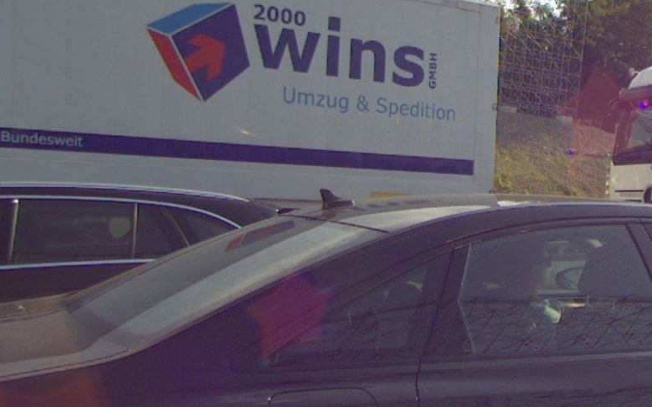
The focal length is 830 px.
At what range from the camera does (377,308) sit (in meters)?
3.33

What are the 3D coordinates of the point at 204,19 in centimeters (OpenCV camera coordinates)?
(-110, -167, 821)

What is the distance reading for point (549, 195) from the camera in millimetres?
73632

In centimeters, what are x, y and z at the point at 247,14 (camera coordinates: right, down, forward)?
(-73, -176, 835)

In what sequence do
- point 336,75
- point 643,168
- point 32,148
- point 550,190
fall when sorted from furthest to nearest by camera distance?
point 550,190, point 643,168, point 336,75, point 32,148

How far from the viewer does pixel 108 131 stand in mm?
7982

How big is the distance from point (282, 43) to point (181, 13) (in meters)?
0.97

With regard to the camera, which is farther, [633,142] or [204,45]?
[633,142]

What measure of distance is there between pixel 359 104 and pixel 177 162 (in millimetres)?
1926

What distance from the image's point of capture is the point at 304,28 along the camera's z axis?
855 centimetres

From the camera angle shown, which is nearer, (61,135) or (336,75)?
(61,135)

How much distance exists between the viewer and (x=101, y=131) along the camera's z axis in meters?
7.99

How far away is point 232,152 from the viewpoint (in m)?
8.37

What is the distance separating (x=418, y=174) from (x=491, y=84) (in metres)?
1.35

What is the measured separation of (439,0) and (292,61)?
1837 millimetres

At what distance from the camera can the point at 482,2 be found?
9260 mm

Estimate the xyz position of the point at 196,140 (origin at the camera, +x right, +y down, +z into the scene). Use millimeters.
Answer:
(-1182, -578, 8230)

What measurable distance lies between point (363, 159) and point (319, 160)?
19.3 inches

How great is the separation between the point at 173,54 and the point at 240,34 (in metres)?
0.66

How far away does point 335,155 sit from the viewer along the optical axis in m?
8.73

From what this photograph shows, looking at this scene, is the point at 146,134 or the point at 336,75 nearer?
the point at 146,134

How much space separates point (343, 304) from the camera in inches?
123

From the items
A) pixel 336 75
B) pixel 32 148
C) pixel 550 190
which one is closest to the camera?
pixel 32 148
